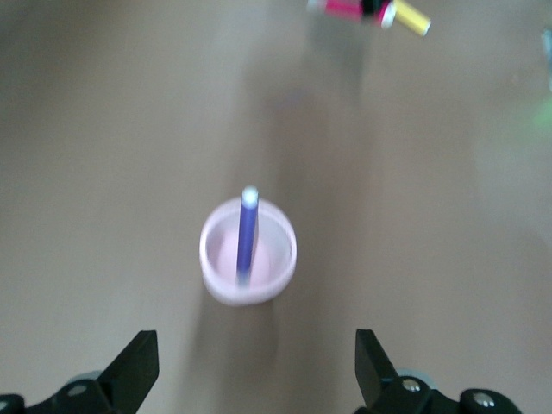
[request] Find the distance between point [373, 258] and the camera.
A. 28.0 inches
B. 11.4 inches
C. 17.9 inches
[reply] C
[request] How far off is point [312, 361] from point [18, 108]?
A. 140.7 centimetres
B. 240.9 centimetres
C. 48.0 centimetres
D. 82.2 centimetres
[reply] C
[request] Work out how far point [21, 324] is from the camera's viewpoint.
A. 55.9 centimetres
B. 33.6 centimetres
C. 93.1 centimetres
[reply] B
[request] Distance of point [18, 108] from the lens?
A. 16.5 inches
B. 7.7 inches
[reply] A
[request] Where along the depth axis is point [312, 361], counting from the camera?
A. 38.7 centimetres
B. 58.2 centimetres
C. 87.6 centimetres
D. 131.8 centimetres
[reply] A
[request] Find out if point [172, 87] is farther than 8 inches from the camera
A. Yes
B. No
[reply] A
